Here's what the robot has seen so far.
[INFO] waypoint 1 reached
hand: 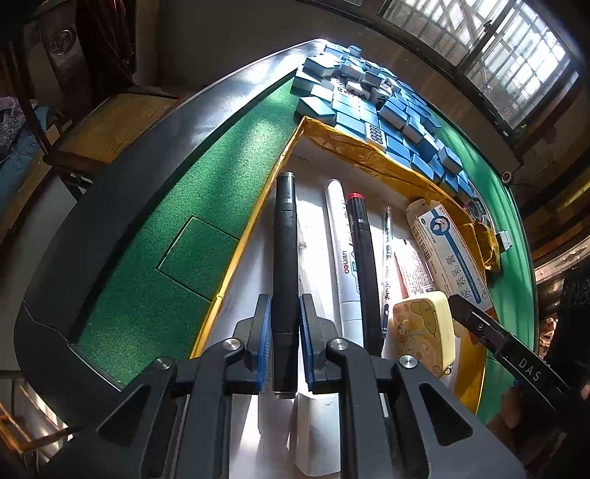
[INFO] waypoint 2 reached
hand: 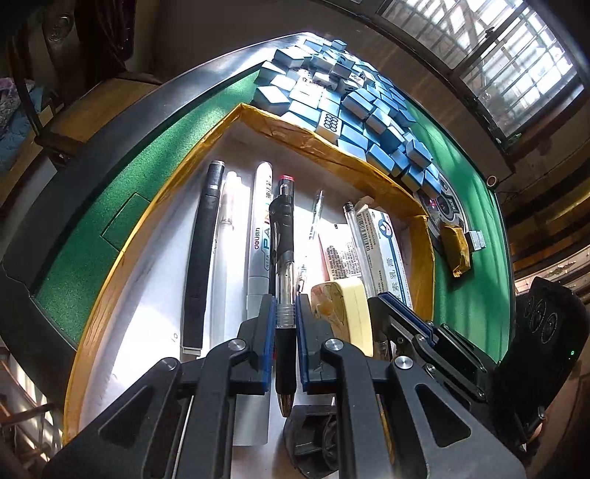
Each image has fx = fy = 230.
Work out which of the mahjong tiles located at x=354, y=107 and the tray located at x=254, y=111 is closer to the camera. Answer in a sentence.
It looks like the tray is nearer.
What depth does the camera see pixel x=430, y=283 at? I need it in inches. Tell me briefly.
Around 7.0 inches.
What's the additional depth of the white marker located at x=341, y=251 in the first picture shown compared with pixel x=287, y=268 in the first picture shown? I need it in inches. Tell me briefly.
Approximately 1.1 inches.
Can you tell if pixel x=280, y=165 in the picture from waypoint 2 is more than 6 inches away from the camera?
Yes.
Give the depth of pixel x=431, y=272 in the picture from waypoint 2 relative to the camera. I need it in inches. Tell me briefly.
7.1 inches or so.
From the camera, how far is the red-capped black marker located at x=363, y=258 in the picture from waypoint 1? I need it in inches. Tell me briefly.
6.3 inches or so.
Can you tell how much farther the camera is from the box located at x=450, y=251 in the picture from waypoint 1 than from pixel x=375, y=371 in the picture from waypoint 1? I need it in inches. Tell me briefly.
Close to 3.7 inches.
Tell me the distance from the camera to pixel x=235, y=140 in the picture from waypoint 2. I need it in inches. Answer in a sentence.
Pixel x=235, y=140 in the picture from waypoint 2 sits about 7.5 inches away.
